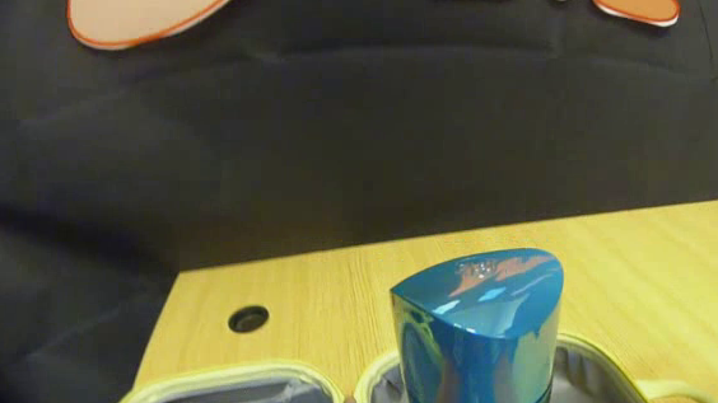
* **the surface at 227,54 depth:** 0.44 m.
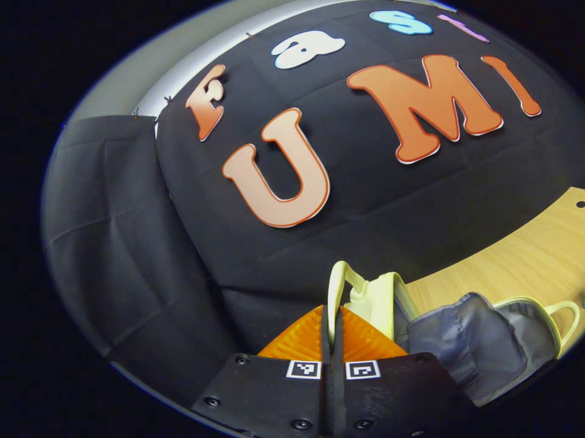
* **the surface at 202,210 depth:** 0.71 m.
